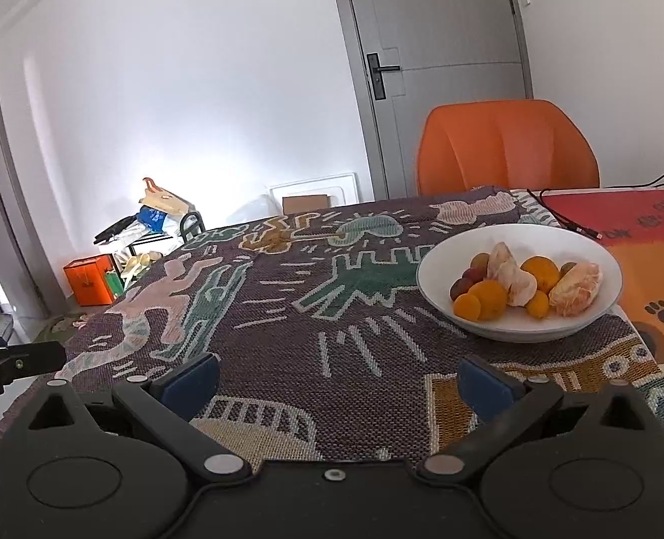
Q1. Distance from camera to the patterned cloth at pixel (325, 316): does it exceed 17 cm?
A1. Yes.

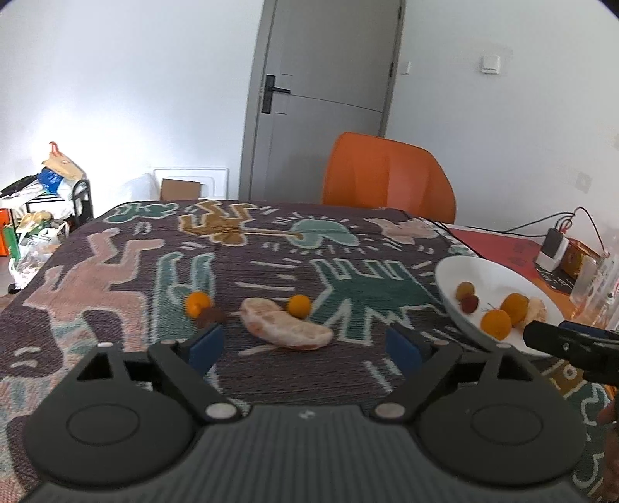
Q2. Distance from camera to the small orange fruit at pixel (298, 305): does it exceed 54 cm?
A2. No.

